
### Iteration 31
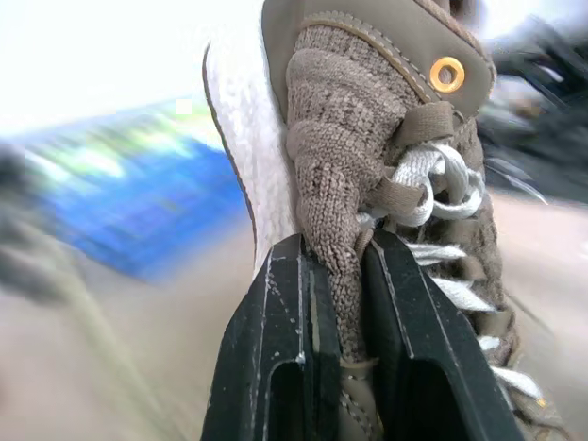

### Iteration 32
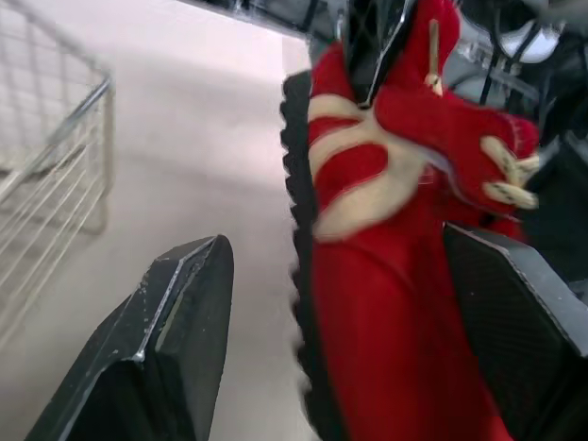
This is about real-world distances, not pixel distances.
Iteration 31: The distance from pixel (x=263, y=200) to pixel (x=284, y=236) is 0.6 inches.
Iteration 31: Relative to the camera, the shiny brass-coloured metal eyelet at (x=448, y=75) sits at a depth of 3.7 inches.
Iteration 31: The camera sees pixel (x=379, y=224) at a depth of 3.6 inches.
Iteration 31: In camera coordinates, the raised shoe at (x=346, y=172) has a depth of 3.3 inches.
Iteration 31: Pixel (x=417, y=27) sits 3.6 inches from the camera.
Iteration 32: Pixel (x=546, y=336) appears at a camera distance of 2.4 inches.
